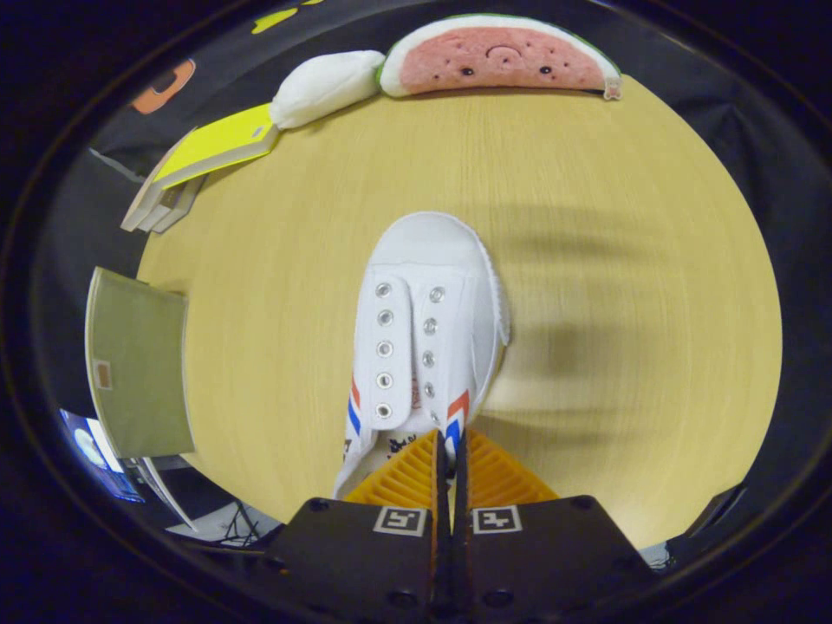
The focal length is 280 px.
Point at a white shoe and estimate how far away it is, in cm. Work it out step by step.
Pixel: (431, 308)
Opposite edges: (354, 351), (496, 369)
Size in pixels = √((496 − 354)² + (369 − 351)²) = 143 px
Real size ≈ 7.5 cm
Depth = focal length × real size / size in pixels = 280 × 7.5 / 143 = 14.7 cm
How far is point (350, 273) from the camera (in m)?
0.189
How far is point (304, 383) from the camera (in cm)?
18.2
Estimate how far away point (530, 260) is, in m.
0.166
